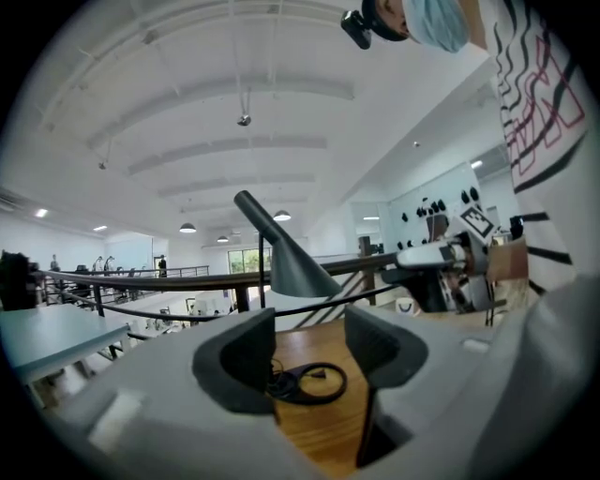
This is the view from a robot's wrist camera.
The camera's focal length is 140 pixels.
(1) What's the distance to the point at (193, 319) from the camera position, in metres?
Solution: Roughly 0.68 metres
(2) What distance is the point at (185, 206) from the camera at, in metres?
Solution: Roughly 4.56 metres
(3) What depth would a depth sensor at the camera report for the point at (367, 218), in metres?
Solution: Roughly 4.21 metres
(4) Camera-wise, the point at (322, 174) or the point at (334, 157), which is closer?
Solution: The point at (334, 157)
(5) The point at (300, 172) — depth, in metres?
Solution: Roughly 4.46 metres
(6) Find the distance between the point at (427, 165) and the camera. In metres, please.
Solution: Roughly 2.55 metres
